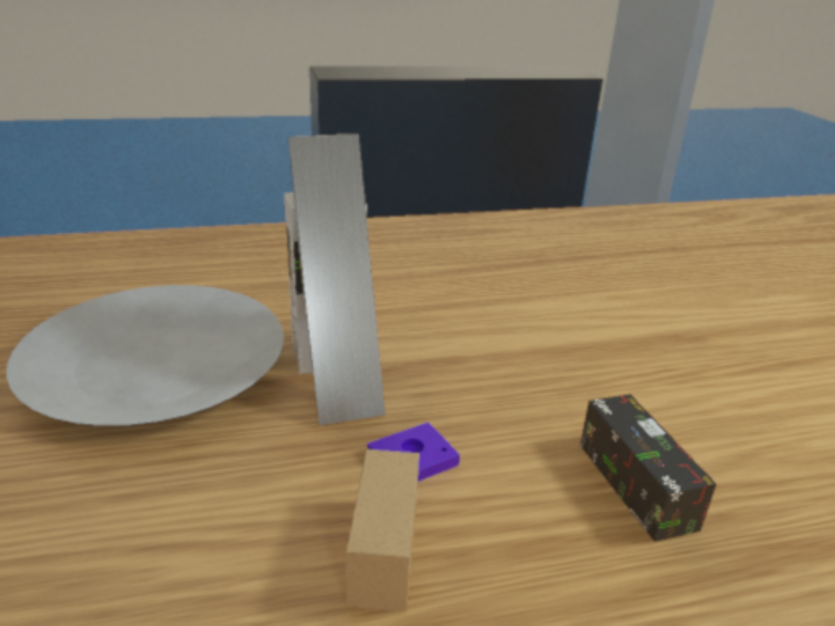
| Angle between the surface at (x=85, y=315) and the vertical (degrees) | 66° |
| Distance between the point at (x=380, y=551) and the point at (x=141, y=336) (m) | 0.424 m |
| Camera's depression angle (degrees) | 29° |
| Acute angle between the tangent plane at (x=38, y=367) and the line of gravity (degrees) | 66° |
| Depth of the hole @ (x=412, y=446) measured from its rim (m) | 0.008 m |
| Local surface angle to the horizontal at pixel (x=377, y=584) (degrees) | 90° |
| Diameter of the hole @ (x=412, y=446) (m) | 0.020 m |
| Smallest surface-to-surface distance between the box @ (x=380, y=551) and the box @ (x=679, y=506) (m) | 0.162 m |
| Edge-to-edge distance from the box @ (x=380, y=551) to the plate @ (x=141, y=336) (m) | 0.159 m |
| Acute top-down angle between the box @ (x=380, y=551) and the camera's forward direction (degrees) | 2° |
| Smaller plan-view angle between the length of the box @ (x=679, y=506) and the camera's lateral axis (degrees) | 73° |
